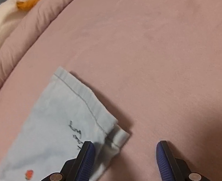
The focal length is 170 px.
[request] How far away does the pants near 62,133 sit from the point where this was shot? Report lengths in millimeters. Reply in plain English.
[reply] Seen from the camera, the pants near 62,133 lies at a depth of 170 mm.
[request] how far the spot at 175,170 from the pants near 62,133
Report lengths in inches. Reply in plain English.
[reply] In the real scene, the spot at 175,170 and the pants near 62,133 are separated by 5 in, point to point.
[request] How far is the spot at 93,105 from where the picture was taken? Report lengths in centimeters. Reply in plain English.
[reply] Seen from the camera, the spot at 93,105 lies at a depth of 15 cm.
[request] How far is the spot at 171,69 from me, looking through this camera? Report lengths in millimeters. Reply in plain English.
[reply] The range from the camera to the spot at 171,69 is 134 mm.
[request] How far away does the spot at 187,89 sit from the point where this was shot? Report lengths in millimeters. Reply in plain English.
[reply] The spot at 187,89 lies at roughly 117 mm from the camera.
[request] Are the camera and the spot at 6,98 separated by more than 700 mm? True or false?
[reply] False
